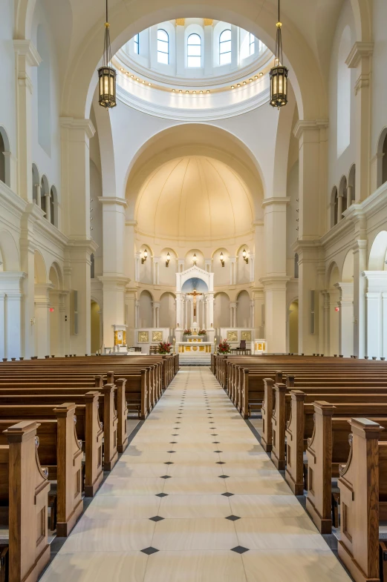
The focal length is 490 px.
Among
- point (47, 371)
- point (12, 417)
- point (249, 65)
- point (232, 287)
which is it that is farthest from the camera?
point (232, 287)

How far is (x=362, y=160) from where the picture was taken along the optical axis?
1266 cm

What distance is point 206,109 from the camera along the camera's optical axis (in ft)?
82.2

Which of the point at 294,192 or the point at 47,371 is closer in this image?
the point at 47,371

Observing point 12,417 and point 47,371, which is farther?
point 47,371

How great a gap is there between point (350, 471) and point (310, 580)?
70 cm

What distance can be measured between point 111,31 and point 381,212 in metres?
11.1

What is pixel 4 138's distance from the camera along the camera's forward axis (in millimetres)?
11789

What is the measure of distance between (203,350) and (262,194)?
30.1ft

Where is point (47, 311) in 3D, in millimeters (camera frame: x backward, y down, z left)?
(-15789, 665, 4676)

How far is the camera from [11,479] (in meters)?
2.77

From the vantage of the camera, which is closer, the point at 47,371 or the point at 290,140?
the point at 47,371

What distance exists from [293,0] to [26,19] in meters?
8.46

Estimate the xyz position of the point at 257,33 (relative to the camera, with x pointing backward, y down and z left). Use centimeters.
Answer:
(-1728, -902, -223)

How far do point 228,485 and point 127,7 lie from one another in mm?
16386

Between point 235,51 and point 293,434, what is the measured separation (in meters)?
24.6

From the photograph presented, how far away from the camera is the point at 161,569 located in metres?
3.20

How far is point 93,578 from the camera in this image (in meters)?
3.08

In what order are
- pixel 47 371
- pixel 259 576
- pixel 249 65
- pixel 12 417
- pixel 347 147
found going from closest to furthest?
pixel 259 576 → pixel 12 417 → pixel 47 371 → pixel 347 147 → pixel 249 65

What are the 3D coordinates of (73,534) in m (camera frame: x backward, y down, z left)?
(-3.70, 1.83, 0.90)

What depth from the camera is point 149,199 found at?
29.9m

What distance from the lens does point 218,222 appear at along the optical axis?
31.4m

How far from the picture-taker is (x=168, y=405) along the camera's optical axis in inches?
397
